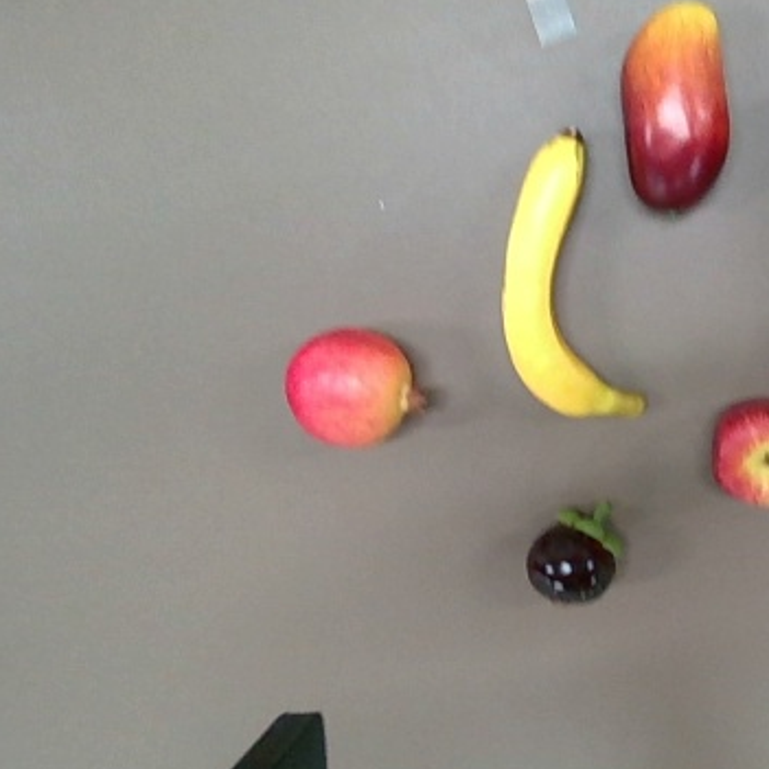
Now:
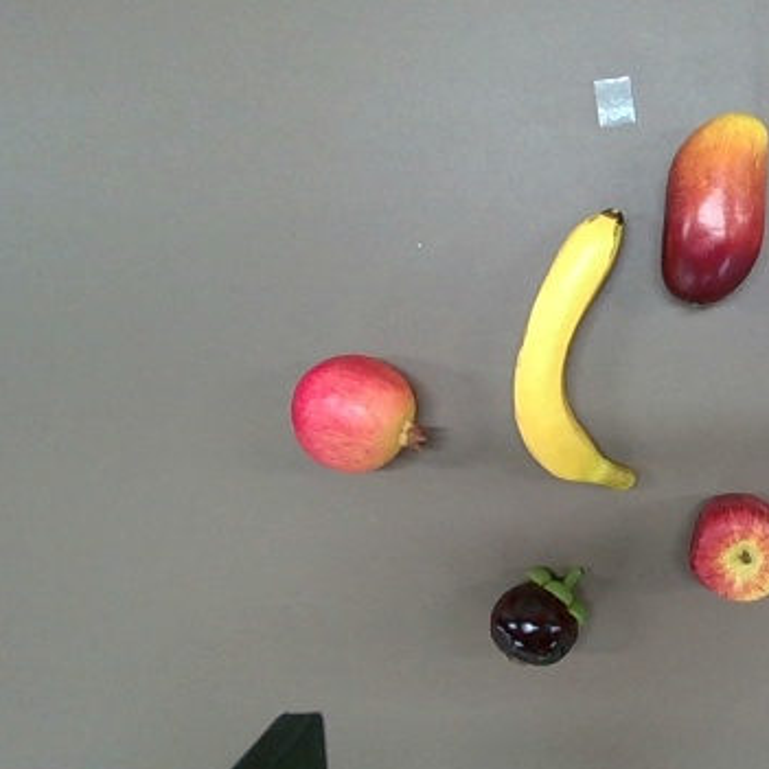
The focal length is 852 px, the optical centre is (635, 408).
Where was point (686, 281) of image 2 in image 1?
[659, 189]
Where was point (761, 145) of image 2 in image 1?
[710, 32]
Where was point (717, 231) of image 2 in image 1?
[681, 131]
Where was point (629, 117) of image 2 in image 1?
[569, 28]
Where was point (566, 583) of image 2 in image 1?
[595, 519]
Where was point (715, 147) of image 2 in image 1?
[663, 44]
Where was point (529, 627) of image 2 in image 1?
[566, 568]
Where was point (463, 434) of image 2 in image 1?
[463, 389]
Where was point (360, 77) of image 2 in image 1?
[284, 40]
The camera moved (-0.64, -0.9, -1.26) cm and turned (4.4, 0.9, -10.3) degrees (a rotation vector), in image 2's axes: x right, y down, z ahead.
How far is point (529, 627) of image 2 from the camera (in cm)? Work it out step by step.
Match in image 1: (566, 568)
Lens distortion: small
Without the rotation = (566, 568) rotated by (-4.4, -0.9, 10.3) degrees = (517, 620)
Parallax in x = 517 - 529 = -12 px
Pixels from centre = 517 - 635 = -118 px
Depth = (focal length * move right - pixels from centre * move ahead) / parallax = (852 * (-0.64) - (-118) * (-1.26)) / (-12) = (-545.28 - 148.68) / (-12) = -693.96 / (-12) = 57.8 cm
